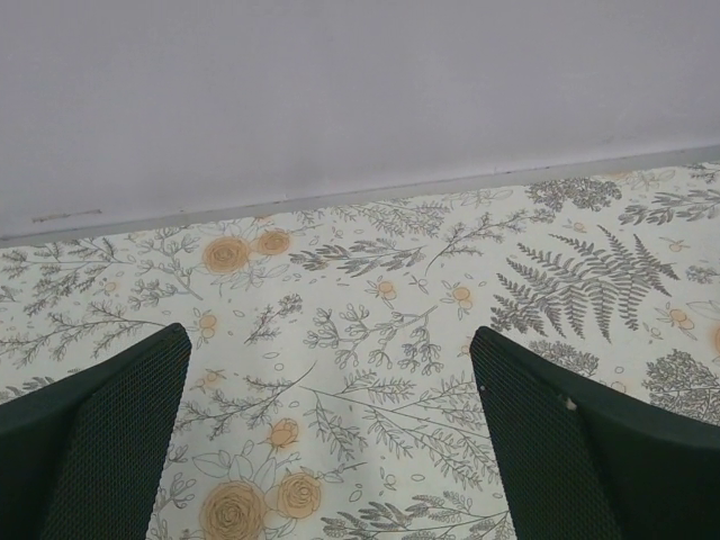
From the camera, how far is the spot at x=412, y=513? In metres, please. It's about 0.282 m away.
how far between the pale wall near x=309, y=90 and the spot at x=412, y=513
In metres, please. Just about 0.298 m.
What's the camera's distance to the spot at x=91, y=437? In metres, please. It's about 0.085 m away.
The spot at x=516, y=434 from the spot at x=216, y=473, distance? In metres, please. Roughly 0.238 m in a straight line.
